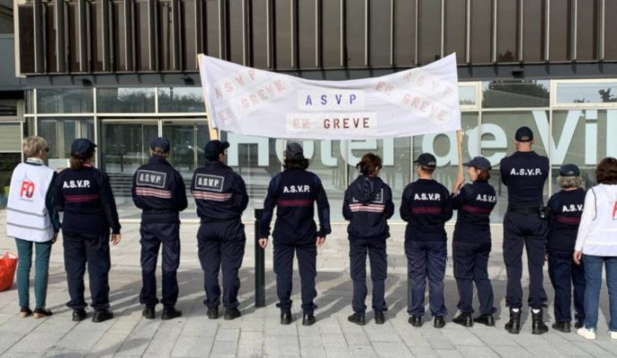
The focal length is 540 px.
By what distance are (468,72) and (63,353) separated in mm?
10774

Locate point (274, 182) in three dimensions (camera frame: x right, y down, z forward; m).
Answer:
(-0.34, 0.03, 5.57)

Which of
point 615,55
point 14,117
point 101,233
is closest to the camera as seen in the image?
point 101,233

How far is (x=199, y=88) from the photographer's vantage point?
13.6 m

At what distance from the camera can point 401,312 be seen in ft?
20.1

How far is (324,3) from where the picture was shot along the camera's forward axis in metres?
12.9

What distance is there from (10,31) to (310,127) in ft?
51.0

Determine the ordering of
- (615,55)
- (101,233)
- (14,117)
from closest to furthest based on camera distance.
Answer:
(101,233)
(615,55)
(14,117)

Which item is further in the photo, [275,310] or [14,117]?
[14,117]

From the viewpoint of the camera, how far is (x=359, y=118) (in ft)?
20.0

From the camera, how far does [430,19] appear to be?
1268 centimetres

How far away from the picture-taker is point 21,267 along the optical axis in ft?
18.7

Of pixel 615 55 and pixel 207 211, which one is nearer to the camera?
pixel 207 211

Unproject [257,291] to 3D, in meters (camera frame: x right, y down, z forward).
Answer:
(-0.58, 1.28, 6.18)

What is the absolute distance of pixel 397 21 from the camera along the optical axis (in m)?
12.8

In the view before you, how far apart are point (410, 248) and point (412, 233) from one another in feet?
0.54

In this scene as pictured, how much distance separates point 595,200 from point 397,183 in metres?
8.29

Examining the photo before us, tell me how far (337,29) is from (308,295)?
8.77m

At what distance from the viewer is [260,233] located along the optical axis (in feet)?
19.1

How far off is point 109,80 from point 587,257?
1185 cm

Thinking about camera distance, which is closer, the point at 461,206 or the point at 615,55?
the point at 461,206

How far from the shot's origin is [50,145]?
13938 mm

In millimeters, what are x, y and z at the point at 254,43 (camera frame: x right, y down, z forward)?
(-1318, -3299, 13180)
